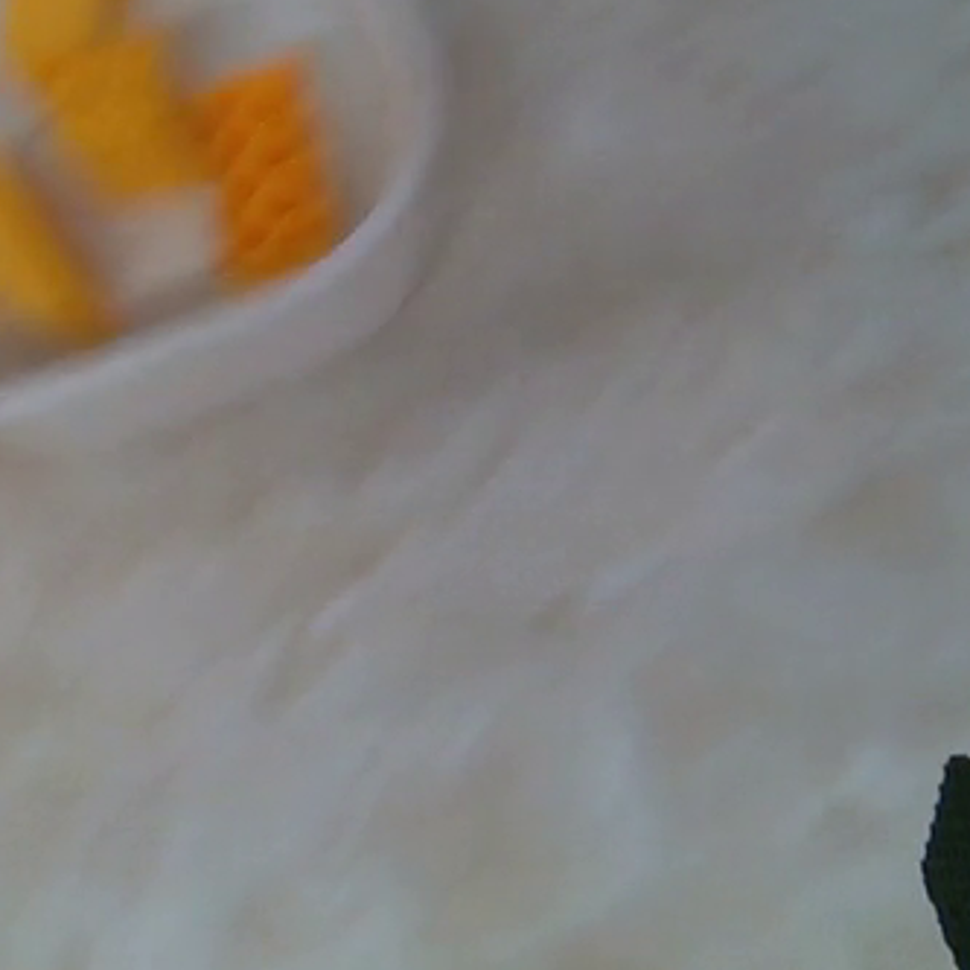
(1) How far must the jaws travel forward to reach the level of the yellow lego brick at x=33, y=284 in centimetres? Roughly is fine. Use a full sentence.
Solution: Moving straight along its axis, the tool tip reaches the level of the yellow lego brick at x=33, y=284 after 22 centimetres.
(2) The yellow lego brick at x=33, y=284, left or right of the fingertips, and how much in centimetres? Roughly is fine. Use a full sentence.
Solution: Centering the tool tip on the yellow lego brick at x=33, y=284 calls for a sideways translation of 9 centimetres to the left.
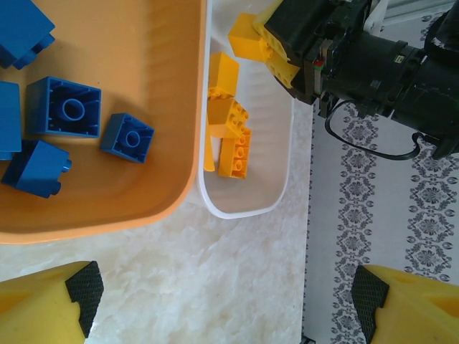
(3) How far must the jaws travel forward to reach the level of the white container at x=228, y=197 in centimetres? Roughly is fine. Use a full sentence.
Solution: Moving straight along its axis, the tool tip reaches the level of the white container at x=228, y=197 after 22 centimetres.
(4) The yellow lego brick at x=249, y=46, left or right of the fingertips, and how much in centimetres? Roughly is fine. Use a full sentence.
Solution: Centering the tool tip on the yellow lego brick at x=249, y=46 calls for a sideways translation of 2 centimetres to the right.
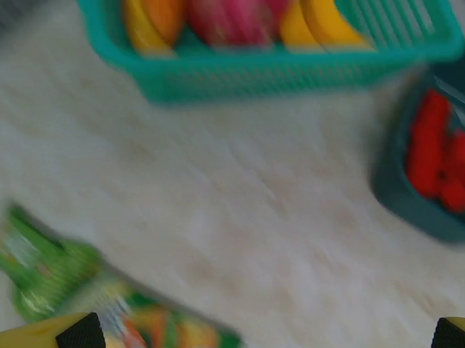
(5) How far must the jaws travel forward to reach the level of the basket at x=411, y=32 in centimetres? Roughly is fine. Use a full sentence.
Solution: Moving straight along its axis, the tool tip reaches the level of the basket at x=411, y=32 after 36 centimetres.
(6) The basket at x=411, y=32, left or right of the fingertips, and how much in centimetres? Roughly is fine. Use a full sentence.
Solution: Centering the tool tip on the basket at x=411, y=32 calls for a sideways translation of 16 centimetres to the right.
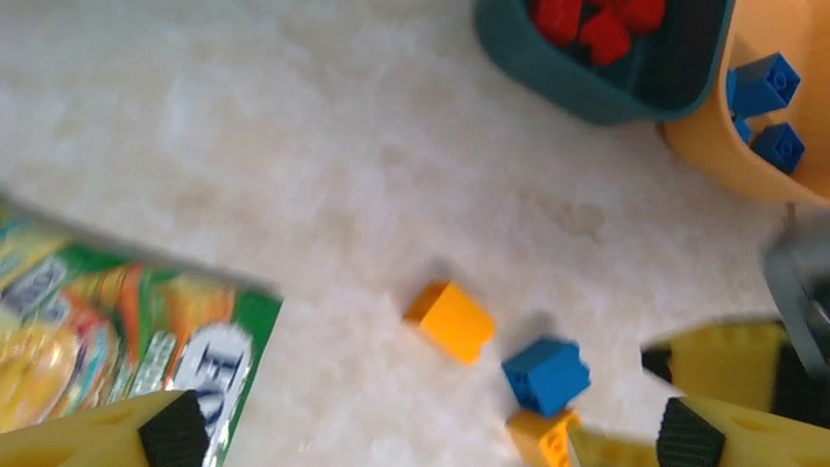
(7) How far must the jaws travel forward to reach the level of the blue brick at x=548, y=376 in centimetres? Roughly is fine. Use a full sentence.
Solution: Moving straight along its axis, the tool tip reaches the level of the blue brick at x=548, y=376 after 18 centimetres.
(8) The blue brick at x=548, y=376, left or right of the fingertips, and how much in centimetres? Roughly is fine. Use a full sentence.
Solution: Centering the tool tip on the blue brick at x=548, y=376 calls for a sideways translation of 7 centimetres to the right.
